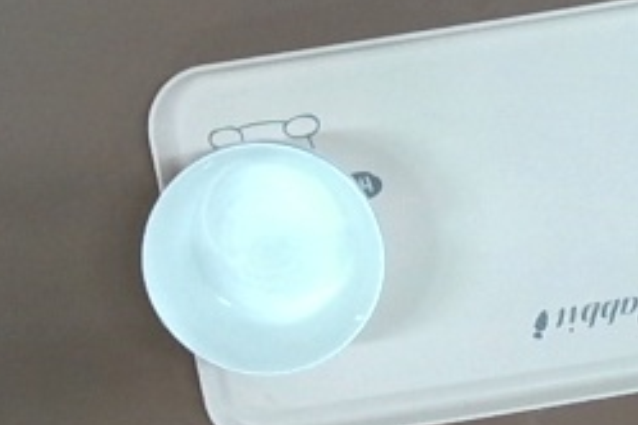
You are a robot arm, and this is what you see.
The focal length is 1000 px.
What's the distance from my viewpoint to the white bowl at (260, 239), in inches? 20.9 inches.
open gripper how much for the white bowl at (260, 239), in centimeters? 12.0 centimeters.
